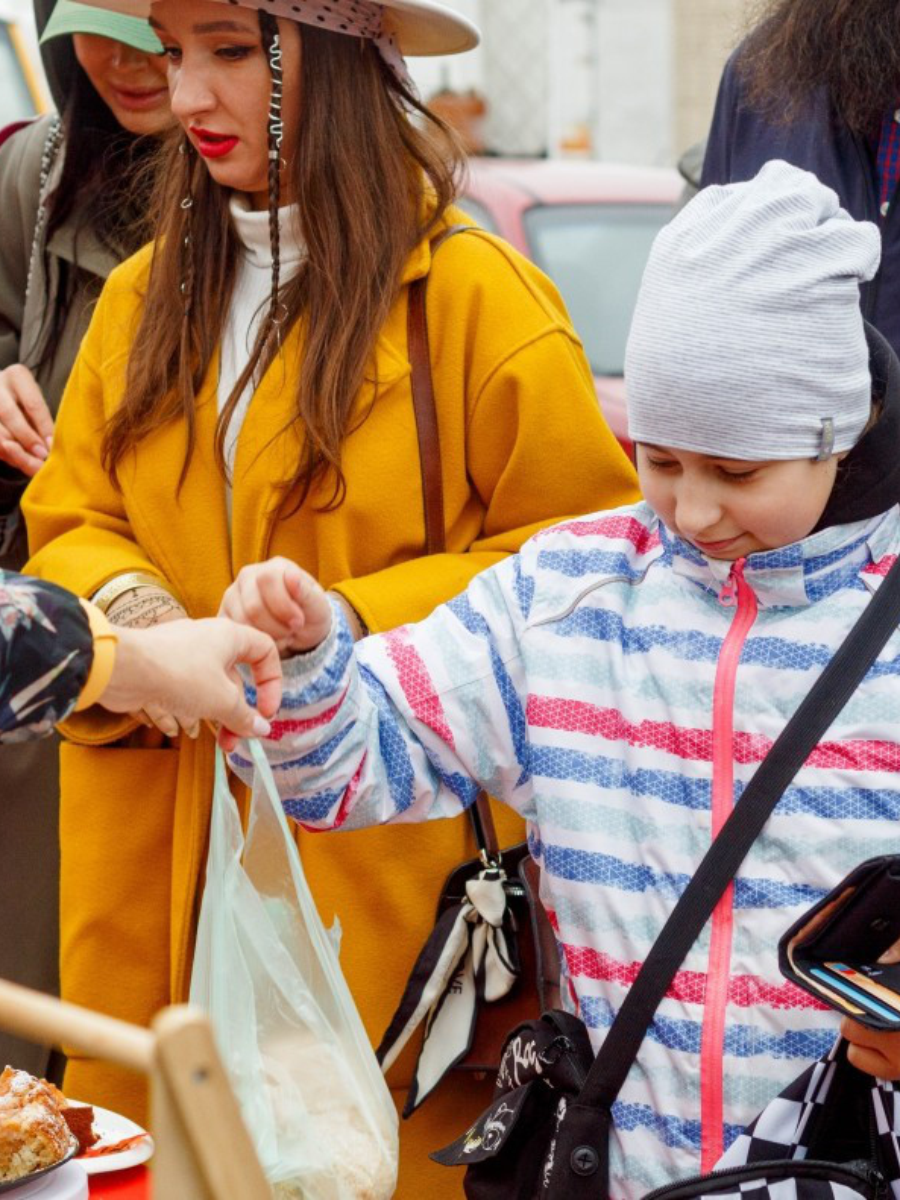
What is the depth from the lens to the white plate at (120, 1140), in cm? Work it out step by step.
Edges: (80, 1156), (152, 1156)
True size parallel to the image plane ~ 7.0 cm
Apparent size = 152 - 80 = 72 px
Focal length ~ 2080 px
Depth = focal length * true size / apparent size = 2080 * 7.0 / 72 = 202.2 cm
